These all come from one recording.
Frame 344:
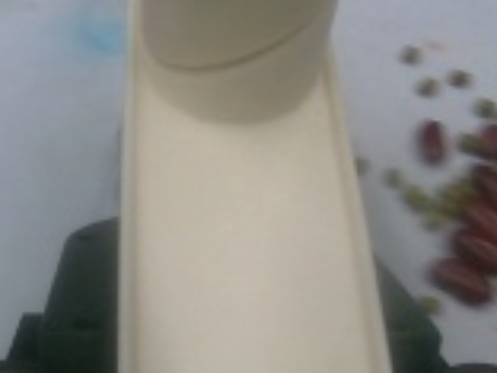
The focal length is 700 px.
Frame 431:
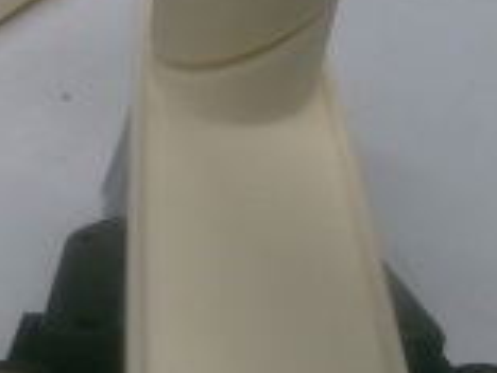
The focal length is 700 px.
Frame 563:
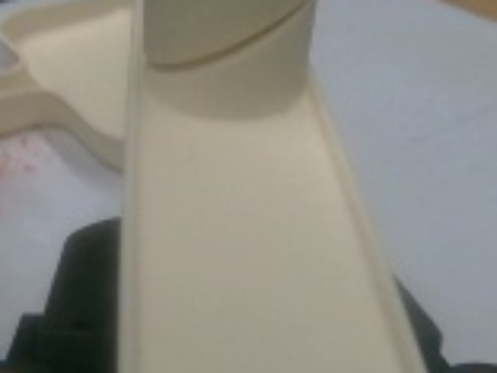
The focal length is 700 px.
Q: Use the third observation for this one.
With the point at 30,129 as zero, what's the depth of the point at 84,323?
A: Roughly -24.4 centimeters
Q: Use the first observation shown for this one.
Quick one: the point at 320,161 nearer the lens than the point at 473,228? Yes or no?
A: Yes
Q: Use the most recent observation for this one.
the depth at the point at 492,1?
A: Roughly 51.3 centimeters
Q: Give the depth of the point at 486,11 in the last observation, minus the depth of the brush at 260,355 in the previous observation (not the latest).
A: 41.0 centimeters
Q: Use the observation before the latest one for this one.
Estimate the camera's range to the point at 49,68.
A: Roughly 24.0 centimeters
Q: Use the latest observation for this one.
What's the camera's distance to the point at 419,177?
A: Roughly 31.4 centimeters
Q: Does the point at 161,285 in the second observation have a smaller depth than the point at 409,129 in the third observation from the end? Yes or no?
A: Yes
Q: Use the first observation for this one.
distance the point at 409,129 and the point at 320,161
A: Roughly 11.4 centimeters
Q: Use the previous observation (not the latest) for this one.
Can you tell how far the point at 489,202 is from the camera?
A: Roughly 19.6 centimeters
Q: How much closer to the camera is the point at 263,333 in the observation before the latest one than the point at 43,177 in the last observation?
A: 21.8 centimeters
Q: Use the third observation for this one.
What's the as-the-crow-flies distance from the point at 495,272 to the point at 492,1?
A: Roughly 30.4 centimeters
